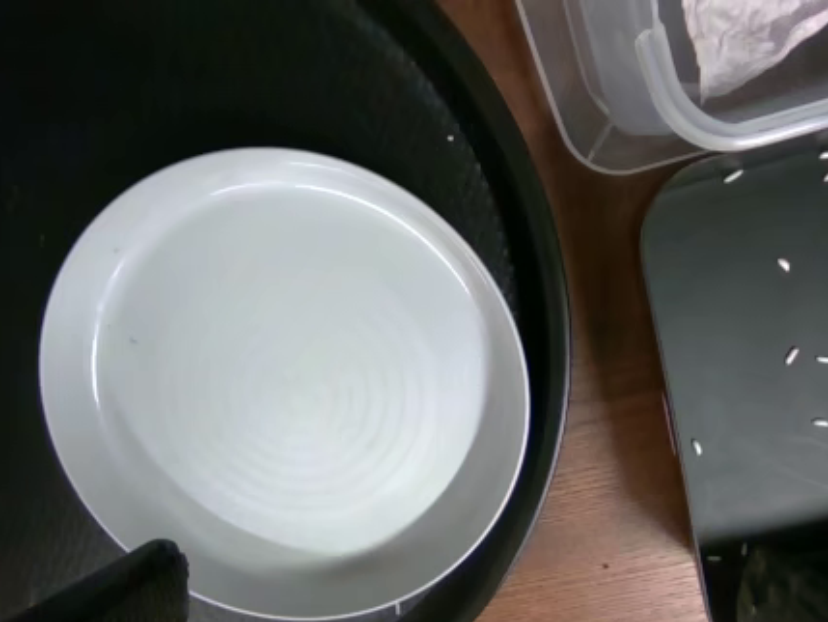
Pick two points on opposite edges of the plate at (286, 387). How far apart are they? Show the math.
Physical size ≈ 18.5 cm
Opposite edges: (76, 243), (494, 522)
Size in the image = √((494 − 76)² + (522 − 243)²) = 503 px
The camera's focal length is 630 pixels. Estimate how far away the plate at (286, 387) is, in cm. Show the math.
Depth = focal length × physical size ÷ size in the image = 630 × 18.5 ÷ 503 = 23.2 cm
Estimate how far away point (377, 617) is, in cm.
27.9
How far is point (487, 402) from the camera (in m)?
0.25
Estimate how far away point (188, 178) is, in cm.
22.2
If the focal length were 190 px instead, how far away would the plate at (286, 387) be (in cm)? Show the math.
Depth = focal length × physical size ÷ size in the image = 190 × 18.5 ÷ 503 = 7.0 cm
